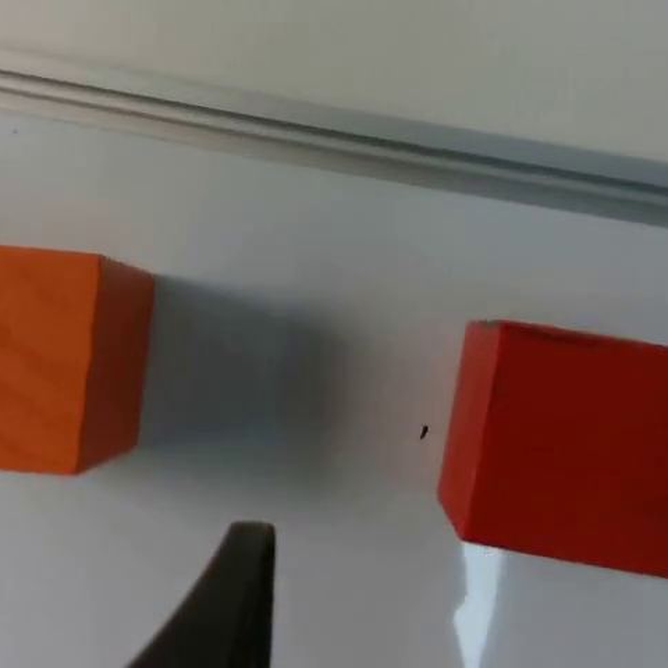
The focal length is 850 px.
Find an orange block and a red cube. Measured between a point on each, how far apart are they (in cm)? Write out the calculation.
Orange block: at (10, 351), depth ~ 19.4 cm
Red cube: at (579, 446), depth ~ 18.5 cm
Offset in the image plane ~ 12.8 cm
Depth offset = 19.4 - 18.5 = 0.9 cm
Straight-line distance = sqrt(offset in the image plane**2 + depth offset**2) = sqrt(12.8**2 + 0.9**2) = 12.8 cm
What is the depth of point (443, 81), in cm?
24.2
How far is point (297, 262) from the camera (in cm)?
24.2
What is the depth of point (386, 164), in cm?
24.1
